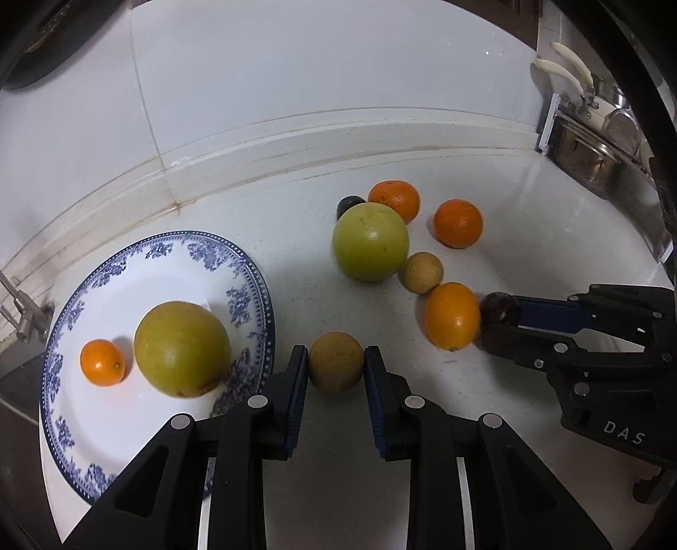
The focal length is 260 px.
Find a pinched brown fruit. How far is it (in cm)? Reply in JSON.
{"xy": [336, 362], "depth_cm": 10.7}
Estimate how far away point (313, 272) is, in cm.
17.6
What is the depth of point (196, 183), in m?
0.237
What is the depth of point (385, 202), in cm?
18.7
